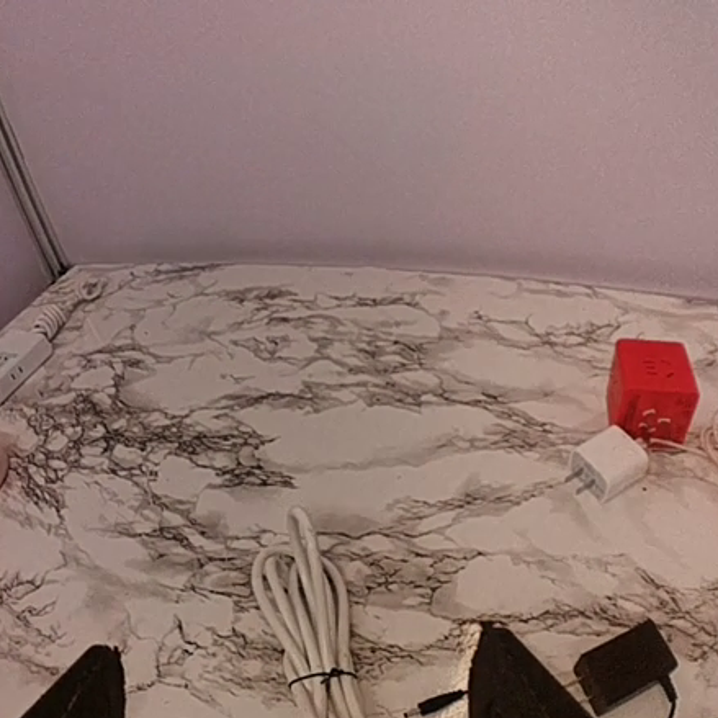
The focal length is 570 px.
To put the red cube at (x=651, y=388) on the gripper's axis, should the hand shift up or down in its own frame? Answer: Down
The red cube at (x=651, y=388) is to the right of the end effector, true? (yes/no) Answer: Yes
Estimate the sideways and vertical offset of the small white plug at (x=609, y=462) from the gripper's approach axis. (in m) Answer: Right: 0.224 meters / down: 0.106 meters
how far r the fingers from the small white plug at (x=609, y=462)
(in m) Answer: 0.332 meters
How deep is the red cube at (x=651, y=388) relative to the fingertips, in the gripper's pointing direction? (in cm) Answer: 23.9 centimeters
